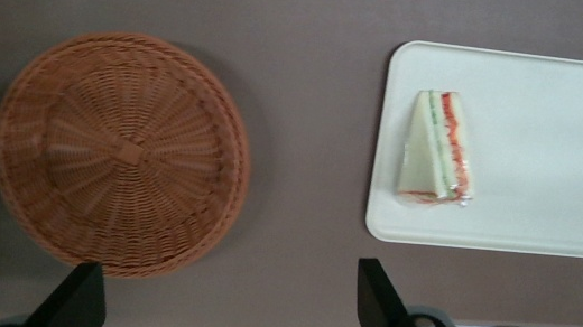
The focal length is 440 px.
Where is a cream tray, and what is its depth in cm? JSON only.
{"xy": [555, 180], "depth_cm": 58.3}
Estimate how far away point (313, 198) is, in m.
0.578
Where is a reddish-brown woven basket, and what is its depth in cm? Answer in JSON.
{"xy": [120, 153], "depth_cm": 54.1}
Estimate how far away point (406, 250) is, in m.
0.596
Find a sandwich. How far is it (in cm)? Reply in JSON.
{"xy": [440, 149], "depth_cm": 50.6}
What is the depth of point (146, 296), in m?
0.595
